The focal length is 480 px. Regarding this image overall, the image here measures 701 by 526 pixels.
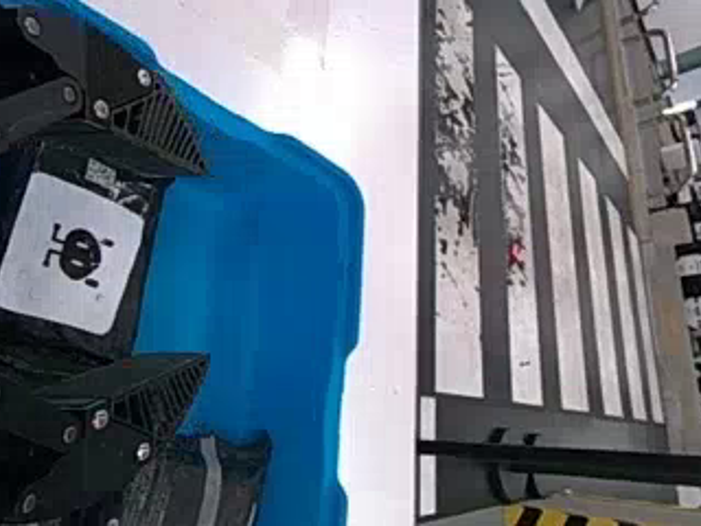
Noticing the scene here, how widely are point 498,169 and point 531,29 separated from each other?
1881mm

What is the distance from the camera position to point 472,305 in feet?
7.321

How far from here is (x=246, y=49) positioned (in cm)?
38.5

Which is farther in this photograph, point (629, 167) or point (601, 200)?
point (629, 167)

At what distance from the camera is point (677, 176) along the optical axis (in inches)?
262.49

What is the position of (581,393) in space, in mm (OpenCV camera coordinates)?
(1608, 908, 3246)

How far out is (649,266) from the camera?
6.092 m

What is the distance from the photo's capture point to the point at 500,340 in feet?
7.871

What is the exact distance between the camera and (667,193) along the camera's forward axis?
667.4 cm

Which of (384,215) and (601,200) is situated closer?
(384,215)

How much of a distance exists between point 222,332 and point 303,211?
99 millimetres

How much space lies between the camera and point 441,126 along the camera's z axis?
2314 millimetres

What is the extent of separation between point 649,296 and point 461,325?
502.1 cm

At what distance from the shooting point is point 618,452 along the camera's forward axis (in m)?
1.221

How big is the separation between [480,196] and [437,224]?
1.820 feet

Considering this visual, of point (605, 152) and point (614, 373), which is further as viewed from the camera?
point (605, 152)

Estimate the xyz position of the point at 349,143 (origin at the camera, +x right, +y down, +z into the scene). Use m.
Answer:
(-0.001, -0.118, 0.469)
